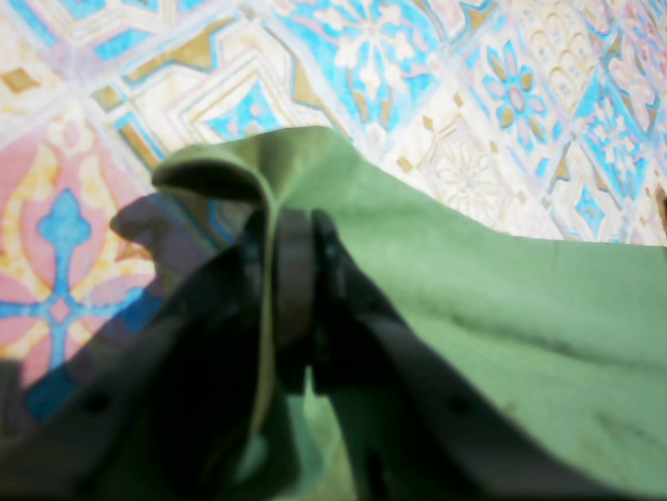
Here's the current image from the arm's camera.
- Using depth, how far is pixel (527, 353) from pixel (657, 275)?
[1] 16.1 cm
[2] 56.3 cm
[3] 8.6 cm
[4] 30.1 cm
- 1
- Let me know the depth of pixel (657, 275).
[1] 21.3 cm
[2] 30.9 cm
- 2
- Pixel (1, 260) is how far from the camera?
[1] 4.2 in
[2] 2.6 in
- 1
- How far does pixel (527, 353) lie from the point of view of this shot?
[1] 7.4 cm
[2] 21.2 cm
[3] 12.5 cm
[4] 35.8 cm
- 2
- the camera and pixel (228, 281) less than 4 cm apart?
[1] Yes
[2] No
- 2
